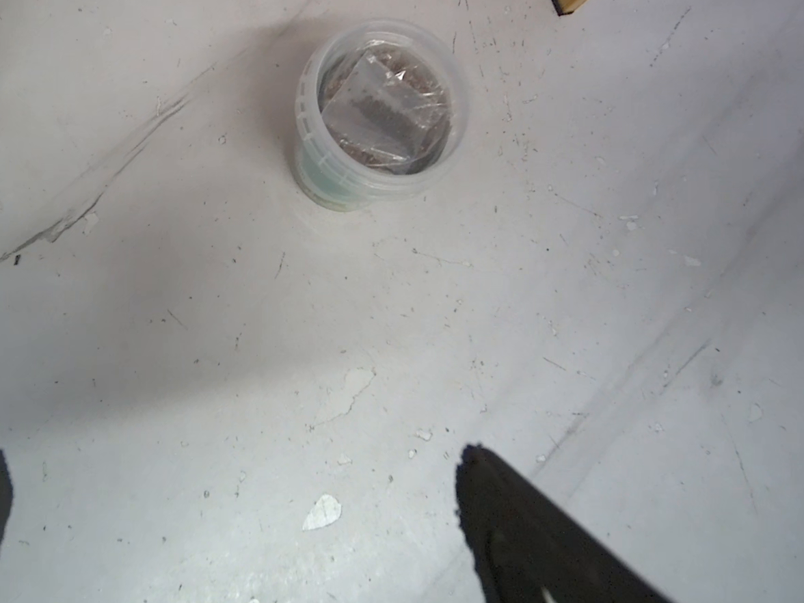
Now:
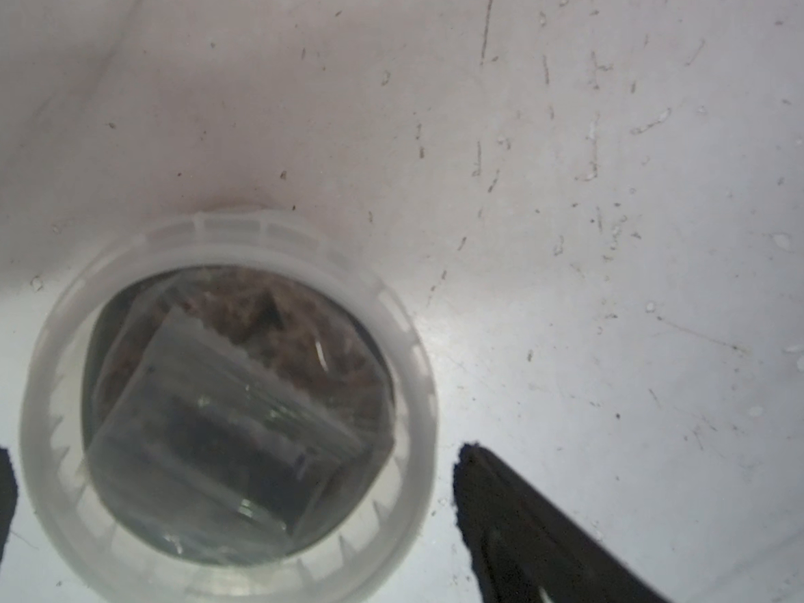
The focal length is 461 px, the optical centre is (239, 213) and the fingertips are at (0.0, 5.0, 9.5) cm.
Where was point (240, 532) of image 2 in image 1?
[389, 148]
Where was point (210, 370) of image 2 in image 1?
[381, 75]
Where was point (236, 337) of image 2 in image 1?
[389, 68]
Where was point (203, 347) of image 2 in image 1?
[378, 66]
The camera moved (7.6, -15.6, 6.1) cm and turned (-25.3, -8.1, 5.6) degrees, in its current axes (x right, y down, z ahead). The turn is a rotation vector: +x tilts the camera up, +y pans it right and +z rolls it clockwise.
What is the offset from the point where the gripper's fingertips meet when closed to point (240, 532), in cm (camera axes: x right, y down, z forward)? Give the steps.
In image 1: (389, 148)
Lens distortion: small
With the camera's turn undone = (389, 148) rotated by (25.3, 8.1, -5.6) degrees = (485, -128)
Shift in y = -128 - 532 = -660 px
Pixels from centre = -128 - 213 = -341 px
Depth = (focal length × move down - pixels from centre × move ahead) / shift = (461 × (-15.6) - (-341) × 6.1) / (-660) = (-7191.6 - (-2080.1)) / (-660) = -5111.5 / (-660) = 7.7 cm
Right of the camera ≈ 0.0 cm
Down from the camera ≈ 5.0 cm
From the fingertips = (right, down, depth) - fingertips = (0.0, 5.0, 7.7) - (0.0, 5.0, 9.5) = (0.0, 0.0, -1.8) cm
Between the fingers? yes
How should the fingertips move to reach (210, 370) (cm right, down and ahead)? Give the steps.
In image 1: (381, 75)
Lens distortion: small
With the camera's turn undone = (381, 75) rotated by (25.3, 8.1, -5.6) degrees = (483, -248)
Shift in y = -248 - 370 = -618 px
Pixels from centre = -248 - 213 = -461 px
Depth = (focal length × move down - pixels from centre × move ahead) / shift = (461 × (-15.6) - (-461) × 6.1) / (-618) = (-7191.6 - (-2812.1)) / (-618) = -4379.5 / (-618) = 7.1 cm
Right of the camera = (x - centre x) × depth / focal length = (210 - 239) × 7.1 / 461 = -0.4 cm
Down from the camera = (y - centre y) × depth / focal length = (370 - 213) × 7.1 / 461 = 2.4 cm
From the fingertips = (right, down, depth) - fingertips = (-0.4, 2.4, 7.1) - (0.0, 5.0, 9.5) = (-0.4, -2.6, -2.4) cm
Between the fingers? no
